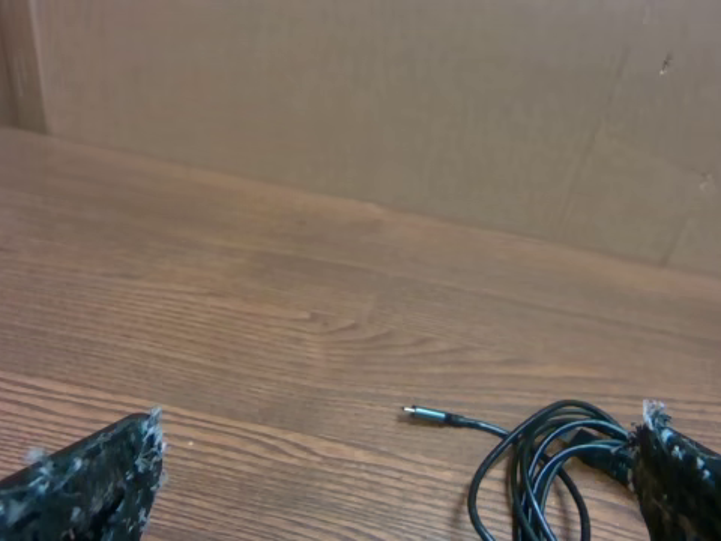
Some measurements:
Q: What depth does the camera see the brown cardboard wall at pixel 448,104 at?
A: approx. 55.3 centimetres
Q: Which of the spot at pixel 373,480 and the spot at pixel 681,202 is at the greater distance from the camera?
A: the spot at pixel 681,202
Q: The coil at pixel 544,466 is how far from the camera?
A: approx. 27.8 centimetres
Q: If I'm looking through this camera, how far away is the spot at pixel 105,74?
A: approx. 61.3 centimetres
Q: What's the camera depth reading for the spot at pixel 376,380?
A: approx. 34.9 centimetres
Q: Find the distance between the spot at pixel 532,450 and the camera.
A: approx. 29.3 centimetres
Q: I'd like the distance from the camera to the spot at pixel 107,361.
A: approx. 33.6 centimetres
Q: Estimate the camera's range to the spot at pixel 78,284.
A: approx. 40.2 centimetres
